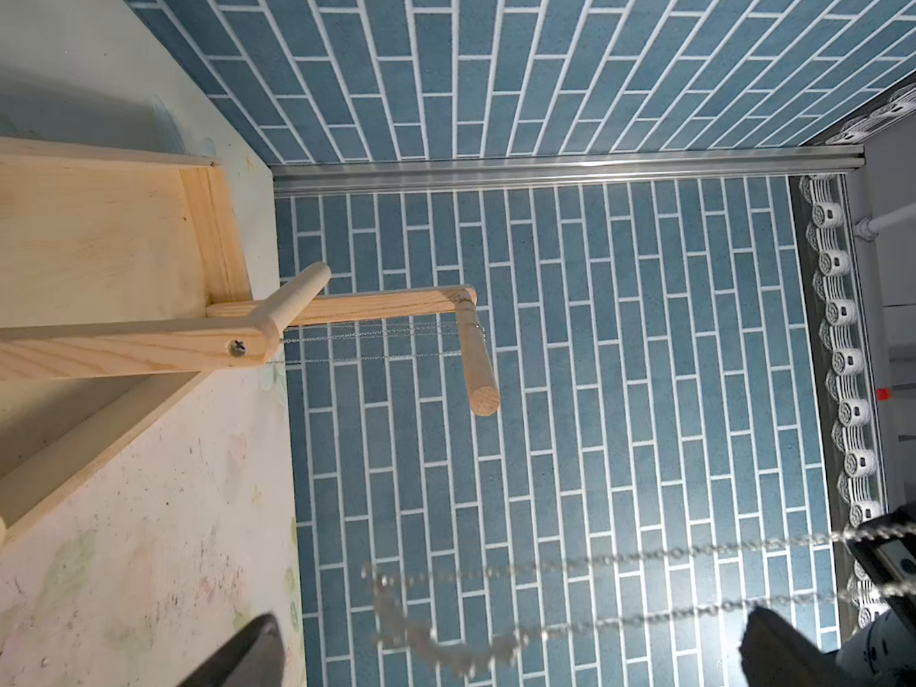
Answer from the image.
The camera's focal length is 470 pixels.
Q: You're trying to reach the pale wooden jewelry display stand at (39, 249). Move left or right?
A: Left, no doubt.
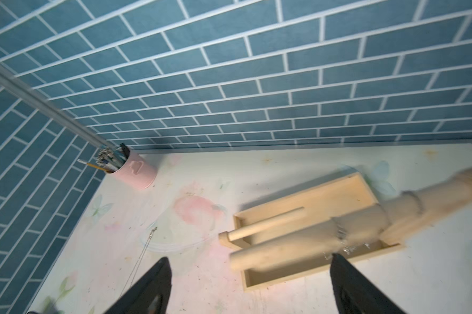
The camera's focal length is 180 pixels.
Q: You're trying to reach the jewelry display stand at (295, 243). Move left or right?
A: Right, no doubt.
